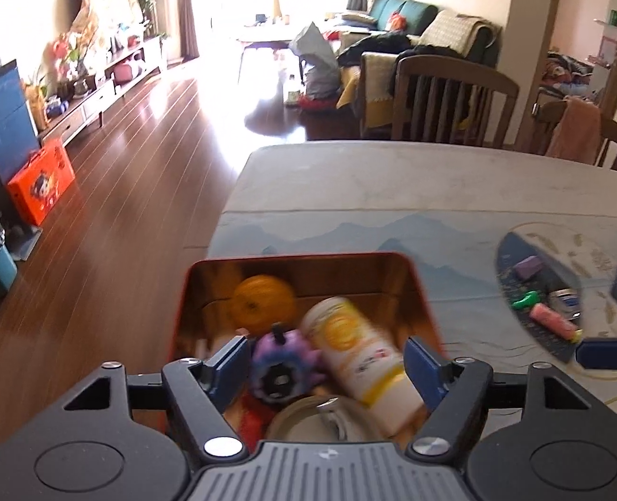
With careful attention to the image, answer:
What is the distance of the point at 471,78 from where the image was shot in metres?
1.039

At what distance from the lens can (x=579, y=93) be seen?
2406 millimetres

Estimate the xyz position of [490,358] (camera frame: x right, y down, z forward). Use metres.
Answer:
(0.161, 0.096, 0.276)

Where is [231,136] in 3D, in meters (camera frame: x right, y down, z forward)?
(-0.518, -0.763, 2.256)

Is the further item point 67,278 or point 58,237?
point 58,237

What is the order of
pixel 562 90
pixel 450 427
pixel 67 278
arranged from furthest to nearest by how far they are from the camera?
pixel 562 90, pixel 67 278, pixel 450 427

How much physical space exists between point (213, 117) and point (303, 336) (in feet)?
8.569

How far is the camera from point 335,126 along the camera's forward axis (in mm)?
2376

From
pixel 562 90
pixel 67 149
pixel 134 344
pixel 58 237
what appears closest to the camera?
pixel 134 344

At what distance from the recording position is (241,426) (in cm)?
21.1

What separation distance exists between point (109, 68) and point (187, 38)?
5.116 ft

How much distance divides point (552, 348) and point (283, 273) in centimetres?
26.9

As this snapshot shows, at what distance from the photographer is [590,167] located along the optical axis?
56.6 centimetres

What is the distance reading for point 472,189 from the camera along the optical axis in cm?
46.9

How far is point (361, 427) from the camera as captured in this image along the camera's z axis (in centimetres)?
20.9

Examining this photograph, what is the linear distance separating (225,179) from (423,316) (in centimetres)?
176.9

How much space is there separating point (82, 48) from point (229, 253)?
10.241 ft

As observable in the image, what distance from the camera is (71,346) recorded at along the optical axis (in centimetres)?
108.7

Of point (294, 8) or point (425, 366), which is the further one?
point (294, 8)

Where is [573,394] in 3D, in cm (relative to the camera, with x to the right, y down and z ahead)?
(6.9, 3.7, 6.8)

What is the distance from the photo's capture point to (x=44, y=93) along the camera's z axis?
73.34 inches

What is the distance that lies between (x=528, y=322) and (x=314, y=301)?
21.7 centimetres
